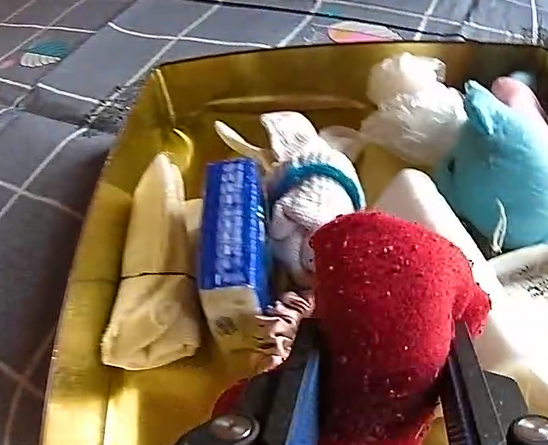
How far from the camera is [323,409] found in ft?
0.349

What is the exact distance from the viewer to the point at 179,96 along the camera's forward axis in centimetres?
33.2

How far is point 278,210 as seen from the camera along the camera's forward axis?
8.61 inches

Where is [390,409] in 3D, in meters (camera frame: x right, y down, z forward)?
(0.024, 0.041, 0.101)

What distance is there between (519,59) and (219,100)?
21.1 cm

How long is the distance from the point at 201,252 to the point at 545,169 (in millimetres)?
159

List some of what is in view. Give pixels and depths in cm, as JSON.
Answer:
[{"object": "cream cloth", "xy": [153, 262], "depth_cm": 23.5}, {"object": "red fuzzy cloth", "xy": [384, 308], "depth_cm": 10.5}, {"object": "blue plush", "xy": [505, 171], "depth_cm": 20.5}, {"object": "white knitted bunny", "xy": [302, 180], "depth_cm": 22.6}, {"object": "blue tissue pack", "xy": [230, 237], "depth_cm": 20.6}]

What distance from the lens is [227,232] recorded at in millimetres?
208

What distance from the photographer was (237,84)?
331 mm

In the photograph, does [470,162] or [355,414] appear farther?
[470,162]

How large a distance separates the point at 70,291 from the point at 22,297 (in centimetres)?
8.8

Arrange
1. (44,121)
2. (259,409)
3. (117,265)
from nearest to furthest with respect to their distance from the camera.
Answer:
1. (259,409)
2. (117,265)
3. (44,121)

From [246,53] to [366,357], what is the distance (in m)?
0.257

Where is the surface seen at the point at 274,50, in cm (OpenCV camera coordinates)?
(-0.3, -11.2, 31.4)

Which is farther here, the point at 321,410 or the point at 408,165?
the point at 408,165

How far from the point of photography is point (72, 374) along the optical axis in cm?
18.7

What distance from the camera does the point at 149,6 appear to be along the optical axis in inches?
19.26

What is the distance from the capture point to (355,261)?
4.46 inches
